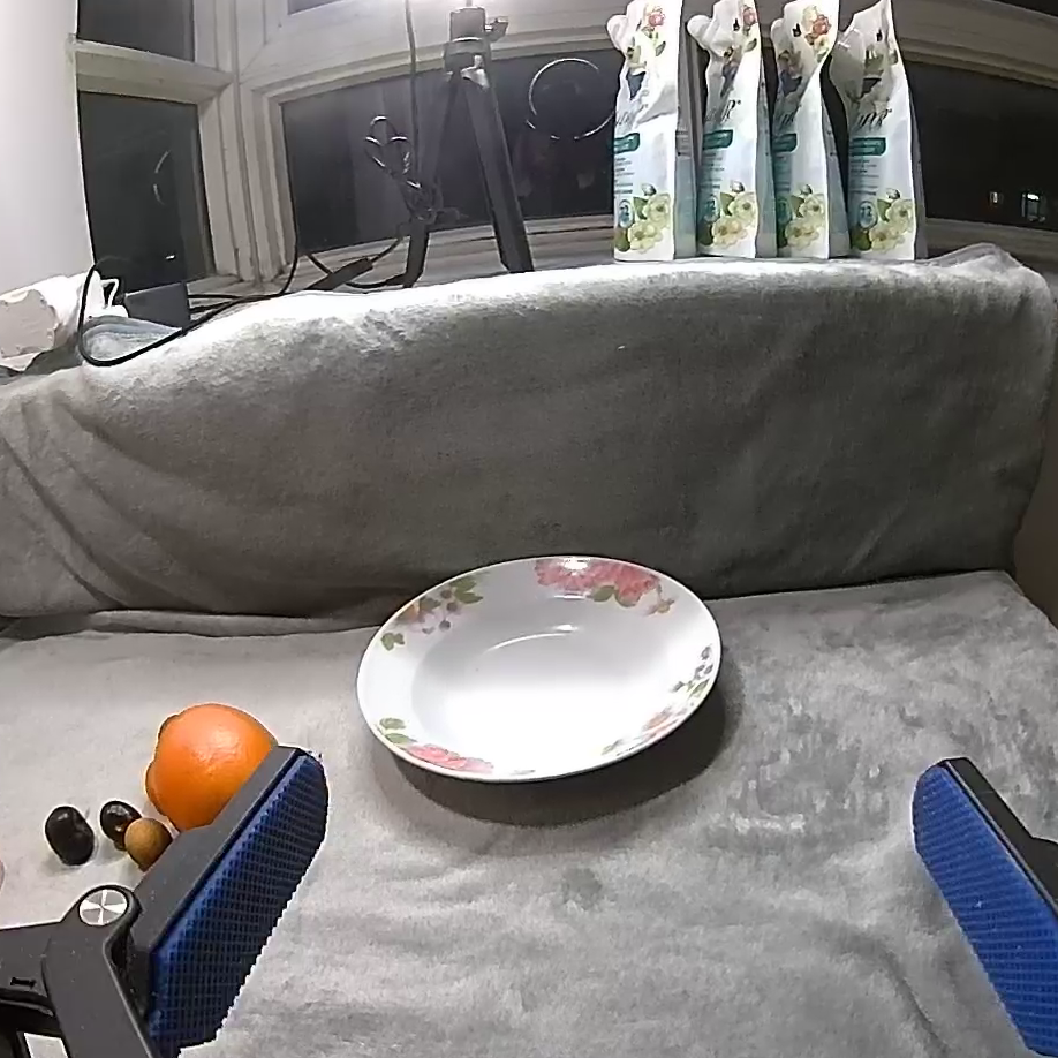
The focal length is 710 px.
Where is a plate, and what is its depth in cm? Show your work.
Pixel: (529, 669)
Opposite edges: (360, 704), (717, 632)
Span in pixels = √((717 - 360)² + (704 - 632)²) = 364 px
Real span ≈ 17.7 cm
Distance from the camera = focal length · real span / span in pixels = 710 · 17.7 / 364 = 34.5 cm
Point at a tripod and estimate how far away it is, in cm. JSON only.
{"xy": [471, 35], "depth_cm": 37.7}
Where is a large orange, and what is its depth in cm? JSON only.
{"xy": [209, 747], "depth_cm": 25.3}
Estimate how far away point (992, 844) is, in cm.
8.4
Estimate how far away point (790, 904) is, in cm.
23.3
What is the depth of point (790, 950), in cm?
21.5
